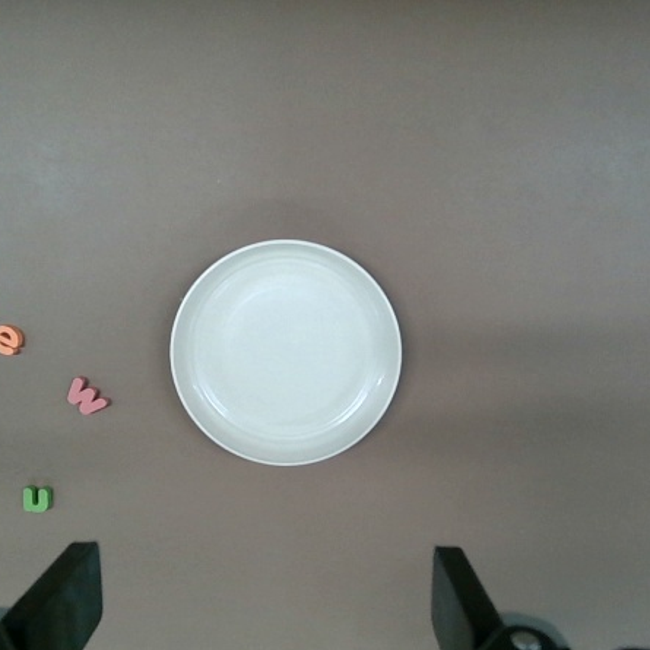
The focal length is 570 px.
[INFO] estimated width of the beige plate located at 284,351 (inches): 7.9
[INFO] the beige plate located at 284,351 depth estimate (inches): 19.9
